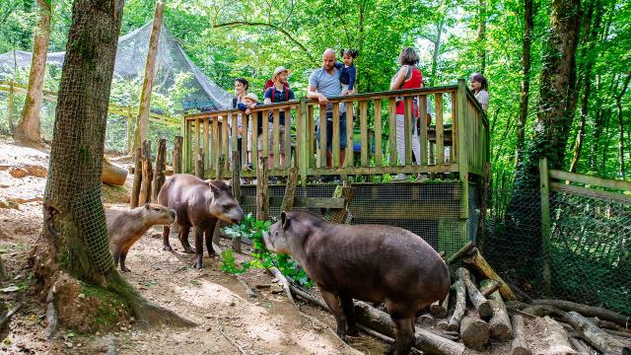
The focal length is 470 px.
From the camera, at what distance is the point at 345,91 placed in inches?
319

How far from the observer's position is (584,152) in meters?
13.3

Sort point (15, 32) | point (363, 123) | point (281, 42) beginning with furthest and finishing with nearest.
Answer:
point (15, 32), point (281, 42), point (363, 123)

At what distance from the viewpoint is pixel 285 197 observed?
6.88 meters

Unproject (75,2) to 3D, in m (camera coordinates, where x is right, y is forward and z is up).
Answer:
(-1.93, 3.79, 1.41)

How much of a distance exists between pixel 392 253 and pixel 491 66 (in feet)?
46.6

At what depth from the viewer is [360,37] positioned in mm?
12664

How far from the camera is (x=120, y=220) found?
5.87 meters

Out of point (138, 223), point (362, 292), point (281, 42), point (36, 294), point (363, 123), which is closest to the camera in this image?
point (36, 294)

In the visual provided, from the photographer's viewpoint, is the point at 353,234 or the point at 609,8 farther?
the point at 609,8

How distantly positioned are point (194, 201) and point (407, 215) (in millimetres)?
3146

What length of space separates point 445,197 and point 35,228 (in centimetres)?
566

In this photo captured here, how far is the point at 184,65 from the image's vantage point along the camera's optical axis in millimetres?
20812

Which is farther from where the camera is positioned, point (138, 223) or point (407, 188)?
point (407, 188)

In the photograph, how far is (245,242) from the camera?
8.16m

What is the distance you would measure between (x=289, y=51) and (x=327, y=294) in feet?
33.3

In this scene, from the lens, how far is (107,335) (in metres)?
3.64

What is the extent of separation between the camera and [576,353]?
4.90 m

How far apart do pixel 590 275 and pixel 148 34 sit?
728 inches

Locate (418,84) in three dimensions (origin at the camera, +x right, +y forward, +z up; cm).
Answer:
(168, 766, 152)

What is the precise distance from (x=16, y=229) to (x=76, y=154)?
3.02 metres

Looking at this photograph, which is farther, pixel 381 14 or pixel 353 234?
pixel 381 14

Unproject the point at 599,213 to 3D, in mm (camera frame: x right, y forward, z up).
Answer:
(4447, 7363, -563)
